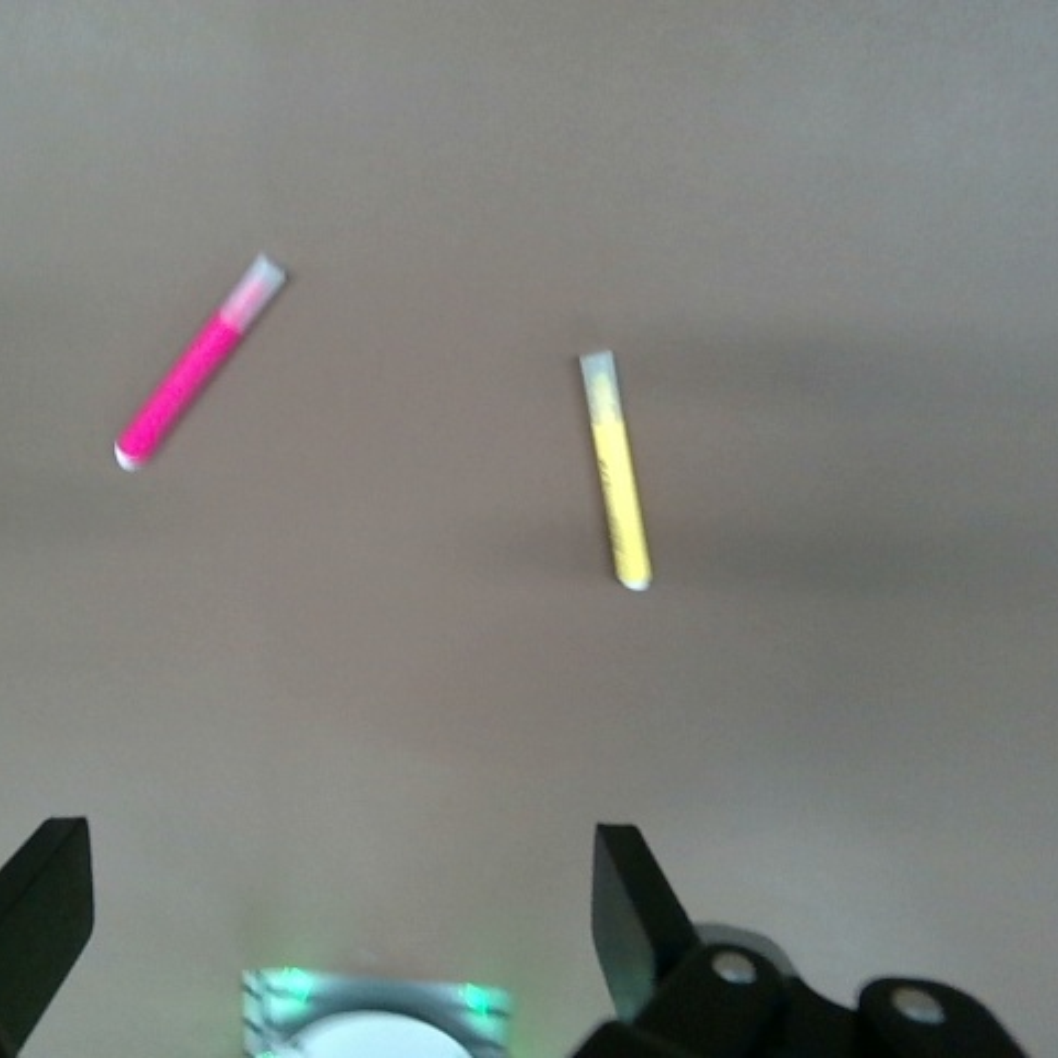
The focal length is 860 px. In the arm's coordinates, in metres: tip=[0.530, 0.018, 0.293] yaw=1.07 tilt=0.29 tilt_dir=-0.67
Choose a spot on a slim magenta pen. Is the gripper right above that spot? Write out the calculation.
Slim magenta pen: at (199, 364)
Going straight down, the gripper lands at: (410, 420)
Error right in the image ~ -0.105 m
Error up in the image ~ 0.030 m
Image right, in the arm's axes = (cos(yaw), sin(yaw)) = (cos(1.07), sin(1.07)) = (0.480, 0.877)
Image up, in the arm's axes = (-sin(yaw), cos(yaw)) = (-0.877, 0.480)
Move = error right * image right + error up * image up = -0.105 * (0.480, 0.877) + 0.030 * (-0.877, 0.480) = (-0.077, -0.078) m
New position = tip + move = (0.530, 0.018) + (-0.077, -0.078) = (0.453, -0.060) m
Length of the move = sqrt((-0.077)**2 + (-0.078)**2) = 0.110 m
Lined up (within 0.02 m)? 0.110 >= 0.02, so no
